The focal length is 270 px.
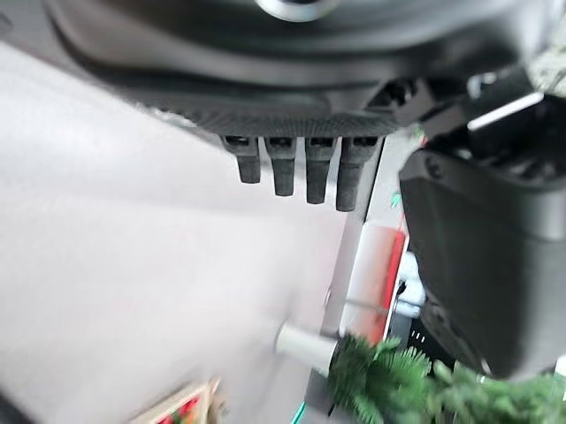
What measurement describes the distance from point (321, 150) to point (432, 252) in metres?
0.060

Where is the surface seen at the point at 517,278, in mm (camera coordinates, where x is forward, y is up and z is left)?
(59, -13, -48)

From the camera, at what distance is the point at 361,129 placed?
7.4 cm

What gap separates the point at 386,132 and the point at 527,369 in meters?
0.076

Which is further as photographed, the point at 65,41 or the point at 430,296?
the point at 430,296

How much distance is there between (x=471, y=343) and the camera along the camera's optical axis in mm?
82

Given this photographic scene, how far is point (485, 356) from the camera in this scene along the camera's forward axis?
3.13 inches

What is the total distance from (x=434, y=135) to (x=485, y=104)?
0.011 metres

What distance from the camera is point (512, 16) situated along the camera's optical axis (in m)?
0.042

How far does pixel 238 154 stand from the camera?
4.82 inches

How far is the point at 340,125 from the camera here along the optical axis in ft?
0.234

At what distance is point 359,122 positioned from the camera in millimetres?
69

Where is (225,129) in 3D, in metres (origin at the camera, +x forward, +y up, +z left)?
(0.082, 0.028, 0.022)

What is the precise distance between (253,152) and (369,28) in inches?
3.41

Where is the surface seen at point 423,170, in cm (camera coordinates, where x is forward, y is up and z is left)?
(6.8, 1.3, -3.2)

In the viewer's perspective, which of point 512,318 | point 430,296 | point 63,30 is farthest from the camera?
point 430,296

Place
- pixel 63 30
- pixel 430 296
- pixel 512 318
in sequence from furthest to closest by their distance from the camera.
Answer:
pixel 430 296, pixel 512 318, pixel 63 30

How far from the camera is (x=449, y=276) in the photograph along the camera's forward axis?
0.076 meters

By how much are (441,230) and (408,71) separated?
40 millimetres

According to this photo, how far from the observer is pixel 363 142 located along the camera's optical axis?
0.106 metres

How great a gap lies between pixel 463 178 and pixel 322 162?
77 mm

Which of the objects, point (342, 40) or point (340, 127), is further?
point (340, 127)

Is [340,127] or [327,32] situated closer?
[327,32]
